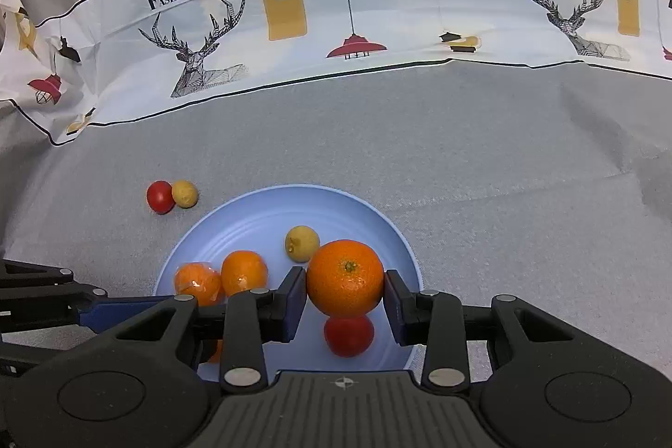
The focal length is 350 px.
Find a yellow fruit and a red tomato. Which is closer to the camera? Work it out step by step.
Yellow fruit: pixel (184, 193), depth ≈ 30.8 cm
Red tomato: pixel (349, 335), depth ≈ 20.0 cm
Comparison: 20.0 < 30.8
Closer to the camera: red tomato
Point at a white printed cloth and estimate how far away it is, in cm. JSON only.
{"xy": [349, 15], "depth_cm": 47.2}
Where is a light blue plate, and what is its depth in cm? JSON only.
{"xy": [386, 233], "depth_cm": 24.6}
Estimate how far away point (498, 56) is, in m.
0.396
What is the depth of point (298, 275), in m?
0.131
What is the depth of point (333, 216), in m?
0.272
